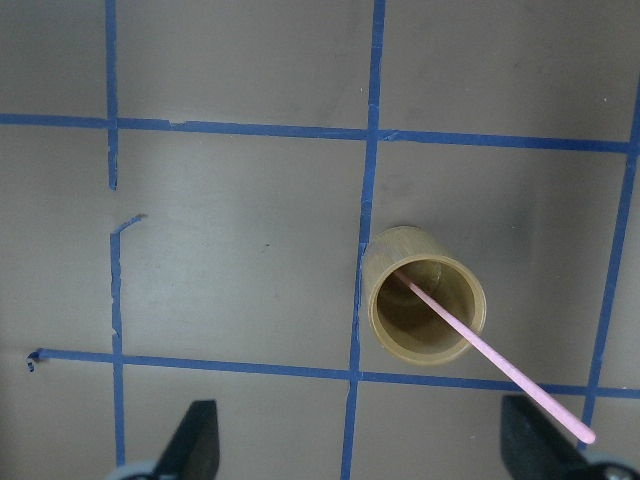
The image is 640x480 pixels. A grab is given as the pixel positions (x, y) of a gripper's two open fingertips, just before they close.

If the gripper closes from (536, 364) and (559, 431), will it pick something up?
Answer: Yes

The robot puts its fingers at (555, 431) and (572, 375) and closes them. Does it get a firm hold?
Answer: Yes

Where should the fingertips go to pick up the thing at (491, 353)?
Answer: [[491, 369], [597, 429]]

